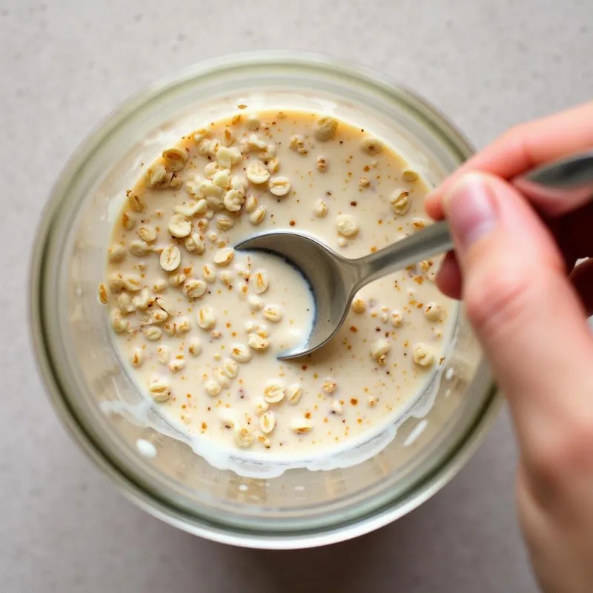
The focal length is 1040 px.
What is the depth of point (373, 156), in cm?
25.3
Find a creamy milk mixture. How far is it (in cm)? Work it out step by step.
Location: (265, 302)
Endpoints: (218, 121), (325, 450)
Size in the image = √((325 − 218)² + (450 − 121)²) = 346 px
Real size ≈ 8.4 cm
Distance = focal length × real size ÷ size in the image = 1040 × 8.4 ÷ 346 = 25.2 cm
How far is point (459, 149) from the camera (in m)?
0.23
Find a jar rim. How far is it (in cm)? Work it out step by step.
Location: (52, 370)
Endpoints: (219, 58), (256, 544)
Size in the image = √((256 − 219)² + (544 − 58)²) = 487 px
Real size ≈ 10.9 cm
Distance = focal length × real size ÷ size in the image = 1040 × 10.9 ÷ 487 = 23.3 cm
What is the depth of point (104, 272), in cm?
25.5
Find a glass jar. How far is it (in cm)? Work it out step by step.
Location: (112, 390)
Endpoints: (167, 78), (305, 545)
Size in the image = √((305 − 167)² + (545 − 78)²) = 487 px
Real size ≈ 11.2 cm
Distance = focal length × real size ÷ size in the image = 1040 × 11.2 ÷ 487 = 23.9 cm
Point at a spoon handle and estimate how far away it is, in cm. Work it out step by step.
Location: (404, 253)
Endpoints: (357, 274), (450, 232)
Size in the image = √((450 − 357)² + (274 − 232)²) = 102 px
Real size ≈ 2.1 cm
Distance = focal length × real size ÷ size in the image = 1040 × 2.1 ÷ 102 = 21.4 cm
